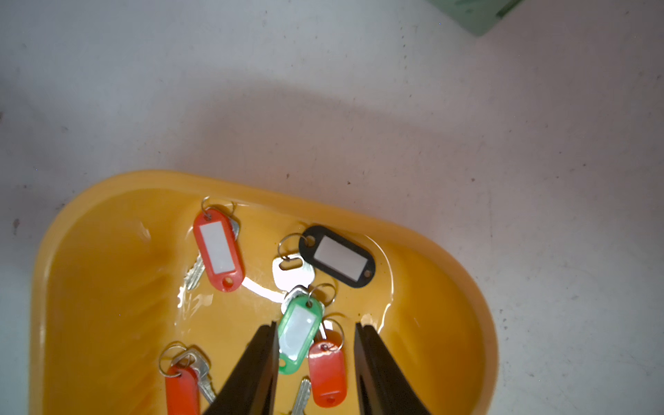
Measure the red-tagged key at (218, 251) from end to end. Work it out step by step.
Physical span ≈ 5.0 cm
Edges: (207, 209), (229, 291)
Span in the image = √((229 - 207)² + (291 - 209)²) = 85 px
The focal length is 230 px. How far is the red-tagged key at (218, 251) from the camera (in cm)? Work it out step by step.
Distance = focal length · physical span / span in the image = 230 · 5.0 / 85 = 13.5 cm
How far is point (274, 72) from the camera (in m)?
0.128
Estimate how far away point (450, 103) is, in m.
0.126
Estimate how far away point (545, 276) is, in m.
0.139
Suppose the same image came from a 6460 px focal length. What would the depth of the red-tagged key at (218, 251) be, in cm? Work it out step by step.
Distance = focal length · physical span / span in the image = 6460 · 5.0 / 85 = 380.0 cm
